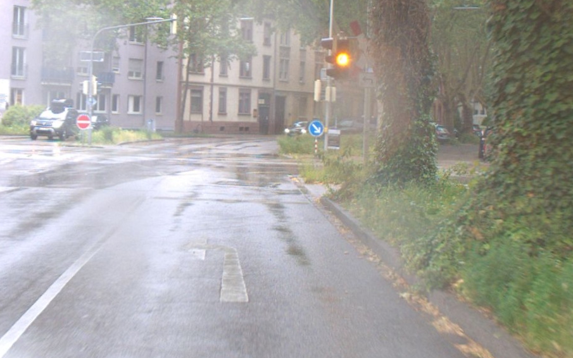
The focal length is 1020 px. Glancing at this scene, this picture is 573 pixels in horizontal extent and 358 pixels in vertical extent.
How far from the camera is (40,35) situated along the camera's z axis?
236ft

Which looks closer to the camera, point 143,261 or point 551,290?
point 551,290

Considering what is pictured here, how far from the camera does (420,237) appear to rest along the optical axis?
1044 centimetres

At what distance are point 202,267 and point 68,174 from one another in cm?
3489

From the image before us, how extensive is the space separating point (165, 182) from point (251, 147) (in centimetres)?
2033

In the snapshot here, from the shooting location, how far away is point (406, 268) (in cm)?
1032

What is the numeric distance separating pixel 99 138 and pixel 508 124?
137 ft

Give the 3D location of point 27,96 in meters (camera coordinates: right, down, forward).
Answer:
(-18.37, -5.56, 71.10)

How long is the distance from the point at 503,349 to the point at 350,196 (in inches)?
430

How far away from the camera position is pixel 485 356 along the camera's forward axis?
7156mm

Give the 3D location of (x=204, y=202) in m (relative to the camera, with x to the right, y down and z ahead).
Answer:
(-1.46, 0.40, 18.28)

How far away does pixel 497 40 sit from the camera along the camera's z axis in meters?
10.1

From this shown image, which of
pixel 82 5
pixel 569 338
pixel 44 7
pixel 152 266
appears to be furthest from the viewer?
pixel 82 5

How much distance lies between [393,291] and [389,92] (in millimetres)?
8635

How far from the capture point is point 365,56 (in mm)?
21956

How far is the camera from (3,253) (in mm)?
11273

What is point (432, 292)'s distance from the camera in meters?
9.13

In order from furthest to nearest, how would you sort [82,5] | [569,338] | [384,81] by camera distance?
[82,5]
[384,81]
[569,338]

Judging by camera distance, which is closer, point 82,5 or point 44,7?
point 44,7

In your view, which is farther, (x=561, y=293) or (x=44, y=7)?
(x=44, y=7)

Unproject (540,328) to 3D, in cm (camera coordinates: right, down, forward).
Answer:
(159, 89, 671)

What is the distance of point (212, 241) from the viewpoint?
1261cm

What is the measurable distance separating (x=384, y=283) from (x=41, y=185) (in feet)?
118
